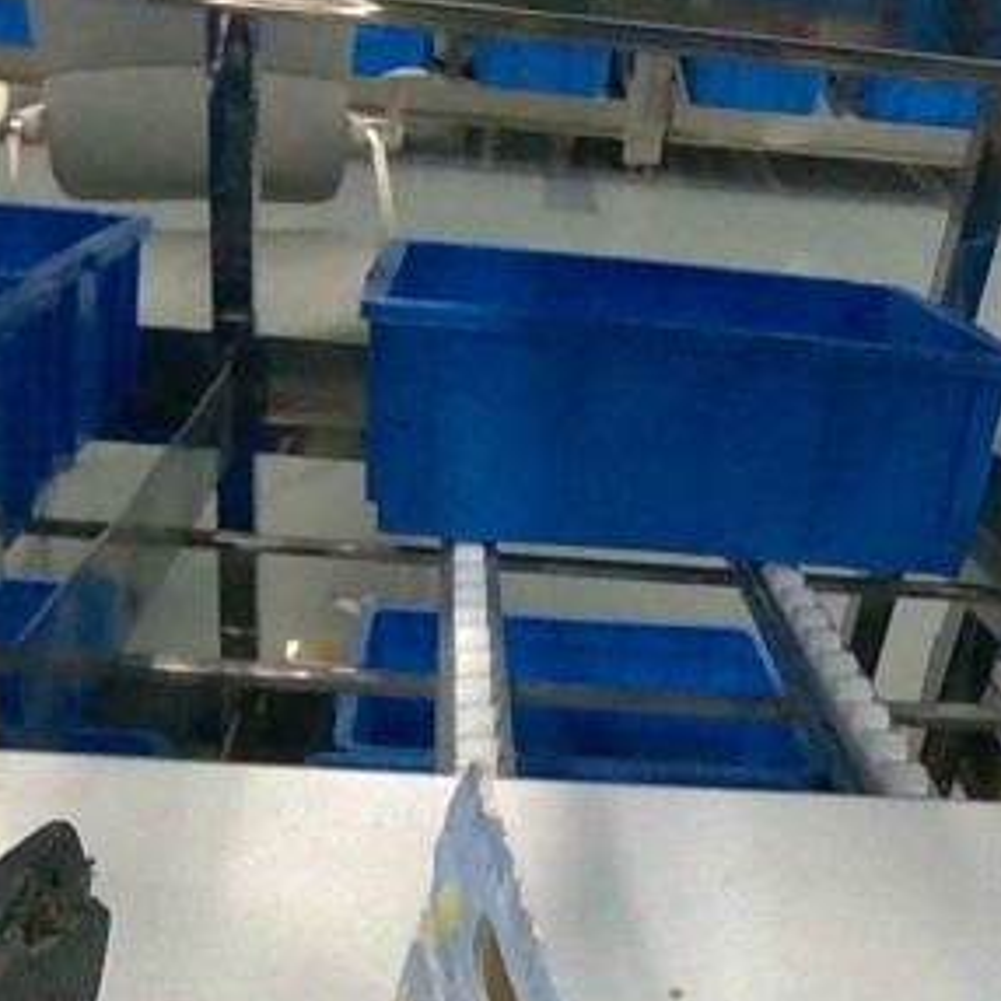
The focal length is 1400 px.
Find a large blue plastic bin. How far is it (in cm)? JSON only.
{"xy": [775, 439], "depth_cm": 98.8}
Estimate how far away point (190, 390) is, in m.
1.25
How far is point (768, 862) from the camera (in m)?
0.57
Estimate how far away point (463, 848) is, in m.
0.36
